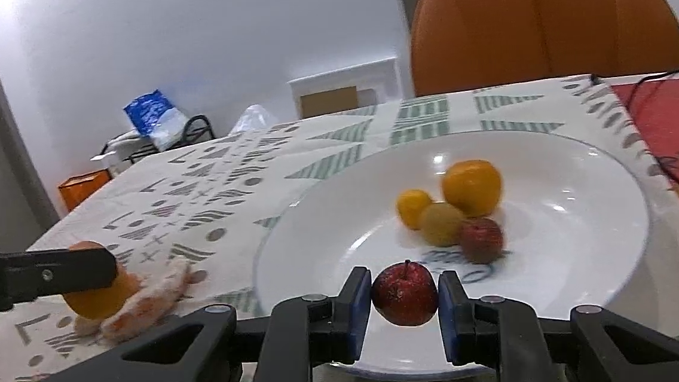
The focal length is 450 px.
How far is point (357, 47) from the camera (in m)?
1.719
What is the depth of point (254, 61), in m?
1.793
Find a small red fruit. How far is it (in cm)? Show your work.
Pixel: (404, 293)
Edges: (395, 263), (413, 326)
Span in the image = √((413 - 395)² + (326 - 263)²) = 66 px
True span ≈ 1.9 cm
Distance = focal length × true span / span in the image = 450 × 1.9 / 66 = 13.0 cm
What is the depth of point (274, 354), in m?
0.070
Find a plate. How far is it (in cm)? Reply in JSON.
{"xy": [586, 195], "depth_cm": 24.0}
